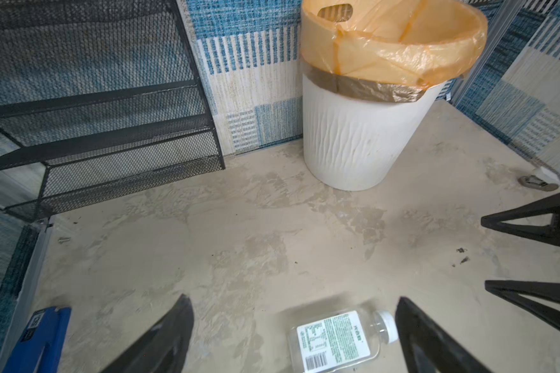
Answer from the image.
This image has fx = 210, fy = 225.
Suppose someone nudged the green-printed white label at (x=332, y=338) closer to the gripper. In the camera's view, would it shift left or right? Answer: Left.
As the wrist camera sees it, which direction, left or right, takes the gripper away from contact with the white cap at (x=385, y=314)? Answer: Left.
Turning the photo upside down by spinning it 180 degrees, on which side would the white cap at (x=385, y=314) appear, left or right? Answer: Left.
